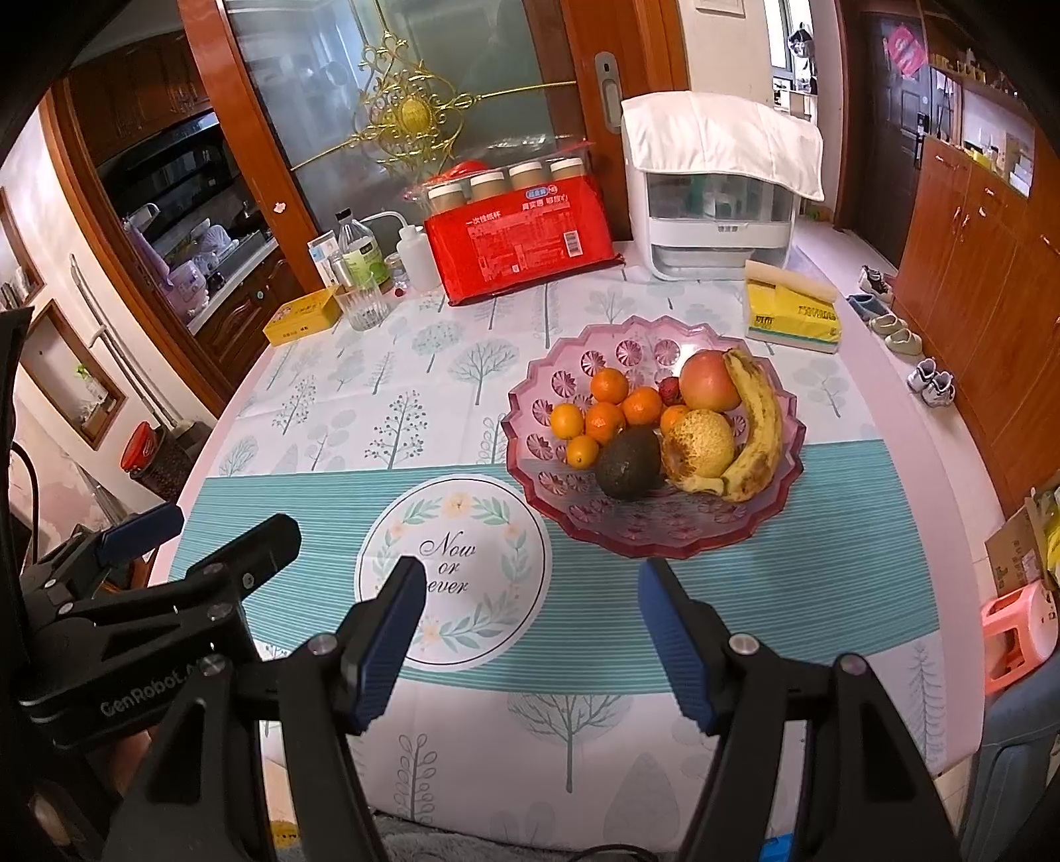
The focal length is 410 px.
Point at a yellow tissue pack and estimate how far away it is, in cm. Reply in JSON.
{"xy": [792, 313], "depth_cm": 41.5}
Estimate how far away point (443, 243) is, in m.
0.559
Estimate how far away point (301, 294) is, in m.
1.687
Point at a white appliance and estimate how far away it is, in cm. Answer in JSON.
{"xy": [716, 213], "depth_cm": 45.9}
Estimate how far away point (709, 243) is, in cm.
49.1
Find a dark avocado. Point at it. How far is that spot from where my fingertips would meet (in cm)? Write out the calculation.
Where the fingertips would meet: at (535, 567), depth ≈ 12.9 cm
Dark avocado: at (628, 463), depth ≈ 33.9 cm
Forward = object depth − fingertip depth = 33.9 − 12.9 = 21.0 cm
Right of the fingertips ≈ 8.1 cm
Down from the fingertips ≈ -3.1 cm
Straight-line distance = √(forward² + right² + down²) = √(21.0² + 8.1² + (-3.1)²) = 22.7 cm
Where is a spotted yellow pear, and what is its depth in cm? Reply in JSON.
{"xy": [699, 443], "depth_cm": 30.9}
